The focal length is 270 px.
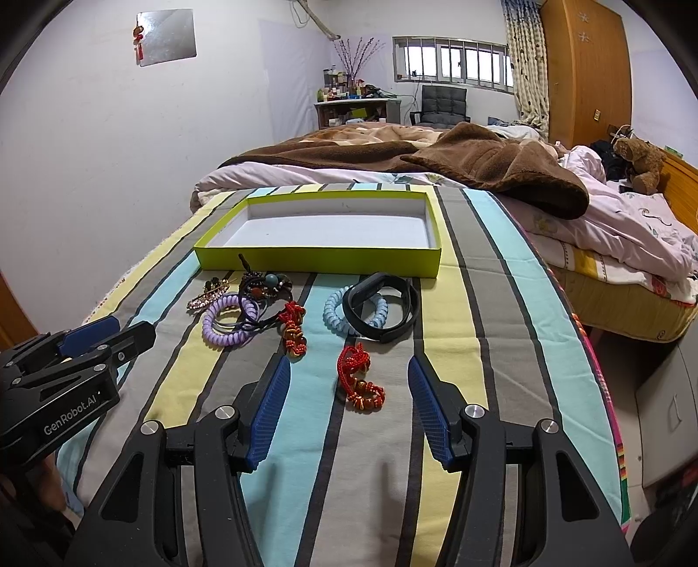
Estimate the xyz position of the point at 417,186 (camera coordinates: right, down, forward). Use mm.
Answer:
(130, -197, 458)

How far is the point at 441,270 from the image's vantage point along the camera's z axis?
26.3 cm

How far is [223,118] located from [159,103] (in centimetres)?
49.1

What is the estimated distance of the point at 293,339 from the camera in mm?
196

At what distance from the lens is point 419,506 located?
0.11m

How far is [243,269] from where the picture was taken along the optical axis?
290mm

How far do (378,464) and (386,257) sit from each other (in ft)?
0.58

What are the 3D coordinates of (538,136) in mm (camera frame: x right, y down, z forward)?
(1670, -1363, 1589)

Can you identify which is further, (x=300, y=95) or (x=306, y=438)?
(x=300, y=95)

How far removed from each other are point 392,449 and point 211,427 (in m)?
0.11

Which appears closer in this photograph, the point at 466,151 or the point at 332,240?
the point at 332,240

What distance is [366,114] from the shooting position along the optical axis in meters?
2.22

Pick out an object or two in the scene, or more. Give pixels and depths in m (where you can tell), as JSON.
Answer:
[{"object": "blue coil", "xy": [330, 313], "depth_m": 0.219}, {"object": "black band", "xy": [381, 312]}, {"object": "red knotted charm", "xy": [356, 384], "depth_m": 0.169}, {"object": "green tray", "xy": [314, 259], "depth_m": 0.263}]

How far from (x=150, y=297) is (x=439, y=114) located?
2645mm

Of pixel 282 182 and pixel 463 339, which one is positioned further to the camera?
pixel 282 182

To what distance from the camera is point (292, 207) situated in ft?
1.27

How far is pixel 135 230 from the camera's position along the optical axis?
3.364 feet

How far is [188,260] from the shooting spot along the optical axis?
1.067ft
